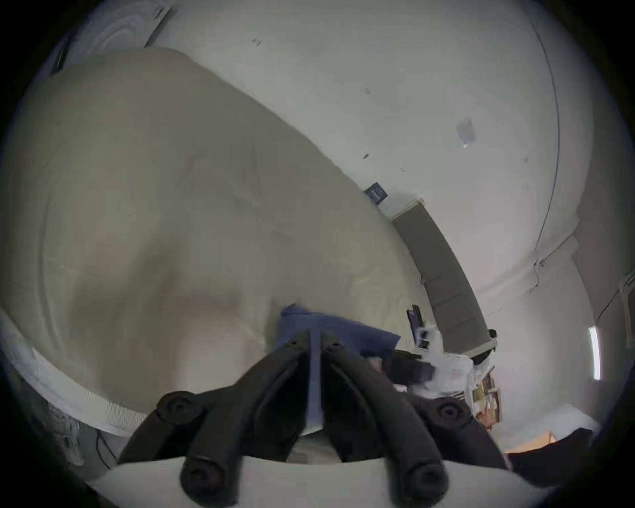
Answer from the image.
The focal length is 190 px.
> Does the point at (448, 246) appear deeper in the image than the point at (285, 112)? (yes/no)
yes
> The point at (239, 135) — depth (m)?
0.393
> Camera distance of the point at (230, 222) (m)?
0.256
> The point at (444, 317) nearer to the lens than the point at (247, 322)? (yes/no)
no
> Tell me how far it is between the point at (285, 112) and the point at (444, 317). [m]
1.453
> How far does the camera sit from the point at (211, 280) (m)?
0.194
